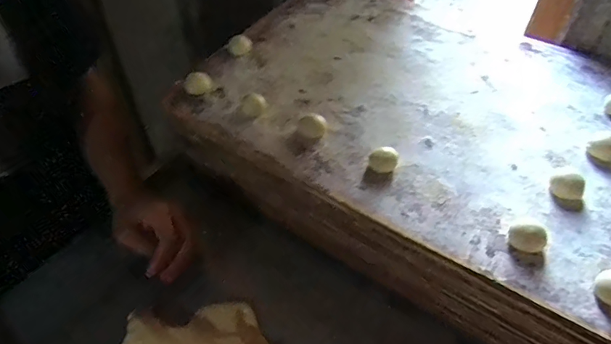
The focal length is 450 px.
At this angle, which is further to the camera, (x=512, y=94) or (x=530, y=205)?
(x=512, y=94)

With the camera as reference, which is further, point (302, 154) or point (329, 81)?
point (329, 81)

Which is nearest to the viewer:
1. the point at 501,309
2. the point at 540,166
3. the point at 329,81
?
the point at 501,309

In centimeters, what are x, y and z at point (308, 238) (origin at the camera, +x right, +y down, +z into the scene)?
(0.3, 8.7, 58.6)

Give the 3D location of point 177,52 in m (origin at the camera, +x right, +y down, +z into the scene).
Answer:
(-0.382, -0.356, 1.334)

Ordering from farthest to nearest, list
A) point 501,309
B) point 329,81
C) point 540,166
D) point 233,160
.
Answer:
point 329,81
point 233,160
point 540,166
point 501,309

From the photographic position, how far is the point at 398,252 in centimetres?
49.1

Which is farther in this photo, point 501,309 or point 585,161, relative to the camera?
point 585,161

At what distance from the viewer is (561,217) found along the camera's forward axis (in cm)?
47.0

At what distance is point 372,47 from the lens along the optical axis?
0.703 meters

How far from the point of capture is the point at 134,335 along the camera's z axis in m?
0.490

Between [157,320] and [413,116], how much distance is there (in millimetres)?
395

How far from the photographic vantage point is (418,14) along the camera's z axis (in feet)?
2.487

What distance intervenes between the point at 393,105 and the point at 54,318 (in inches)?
19.56

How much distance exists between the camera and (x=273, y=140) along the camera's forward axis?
55.4 cm

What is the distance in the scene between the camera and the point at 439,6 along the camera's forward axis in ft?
2.983

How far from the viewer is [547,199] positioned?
482 mm

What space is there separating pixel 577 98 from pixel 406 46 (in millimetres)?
247

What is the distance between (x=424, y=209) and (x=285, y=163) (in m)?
0.167

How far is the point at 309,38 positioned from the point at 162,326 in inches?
18.47

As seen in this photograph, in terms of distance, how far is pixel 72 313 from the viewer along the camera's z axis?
54.4cm

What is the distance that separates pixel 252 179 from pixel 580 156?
394 millimetres

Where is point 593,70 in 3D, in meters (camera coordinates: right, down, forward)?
(0.413, -0.145, 0.642)
